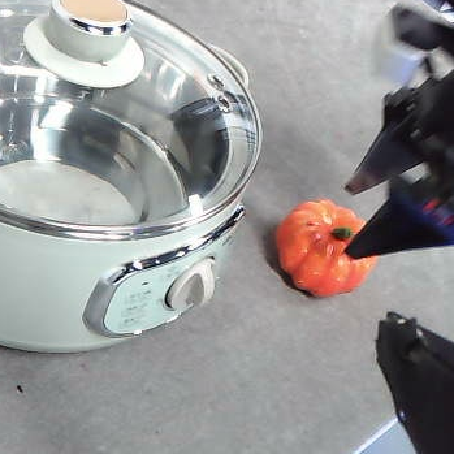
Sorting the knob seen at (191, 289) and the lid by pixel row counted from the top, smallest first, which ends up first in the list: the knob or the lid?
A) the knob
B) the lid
B
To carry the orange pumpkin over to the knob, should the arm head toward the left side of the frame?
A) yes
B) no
A
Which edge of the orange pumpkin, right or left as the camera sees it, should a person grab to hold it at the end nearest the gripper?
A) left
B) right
A
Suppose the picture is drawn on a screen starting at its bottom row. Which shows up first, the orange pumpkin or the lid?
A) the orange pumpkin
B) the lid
A
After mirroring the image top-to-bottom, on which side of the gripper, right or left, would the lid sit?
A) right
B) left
B
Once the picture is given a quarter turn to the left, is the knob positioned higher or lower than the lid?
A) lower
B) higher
B
